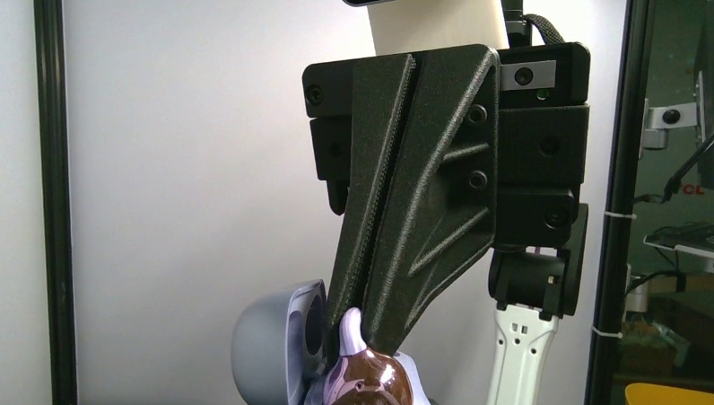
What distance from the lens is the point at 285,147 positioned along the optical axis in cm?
70.8

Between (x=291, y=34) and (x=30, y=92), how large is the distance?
1.559 feet

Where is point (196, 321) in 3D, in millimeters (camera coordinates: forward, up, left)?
(752, -228, 308)

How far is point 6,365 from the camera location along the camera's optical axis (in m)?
0.680

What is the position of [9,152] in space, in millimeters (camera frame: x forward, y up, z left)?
(667, 85, 589)

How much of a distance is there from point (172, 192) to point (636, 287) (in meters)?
0.838

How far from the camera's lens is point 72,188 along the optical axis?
75.3 centimetres

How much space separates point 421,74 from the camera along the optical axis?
112mm

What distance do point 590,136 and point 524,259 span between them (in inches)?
13.39

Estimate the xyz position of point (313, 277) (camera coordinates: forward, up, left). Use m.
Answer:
(0.722, -0.138, 0.080)

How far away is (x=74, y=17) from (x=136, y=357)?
0.653m

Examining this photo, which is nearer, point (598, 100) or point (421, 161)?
point (421, 161)

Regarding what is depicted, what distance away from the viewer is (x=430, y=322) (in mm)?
711

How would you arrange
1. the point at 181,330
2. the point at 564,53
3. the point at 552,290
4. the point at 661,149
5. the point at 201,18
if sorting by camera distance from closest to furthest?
the point at 564,53 → the point at 552,290 → the point at 661,149 → the point at 201,18 → the point at 181,330

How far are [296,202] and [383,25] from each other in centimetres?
59.4

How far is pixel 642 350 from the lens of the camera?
249.8 cm

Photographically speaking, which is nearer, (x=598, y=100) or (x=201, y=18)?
(x=598, y=100)

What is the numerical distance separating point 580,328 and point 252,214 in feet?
2.064

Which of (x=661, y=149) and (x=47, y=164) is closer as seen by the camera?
(x=661, y=149)

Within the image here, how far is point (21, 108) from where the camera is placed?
68.5 cm

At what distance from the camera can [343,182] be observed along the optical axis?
0.153 meters

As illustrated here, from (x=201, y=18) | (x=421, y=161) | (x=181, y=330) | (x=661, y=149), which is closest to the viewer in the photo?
(x=421, y=161)

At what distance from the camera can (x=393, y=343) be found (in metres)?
0.098
